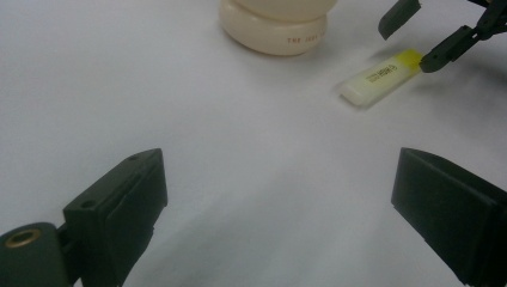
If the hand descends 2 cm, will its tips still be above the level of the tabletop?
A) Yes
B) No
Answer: A) Yes
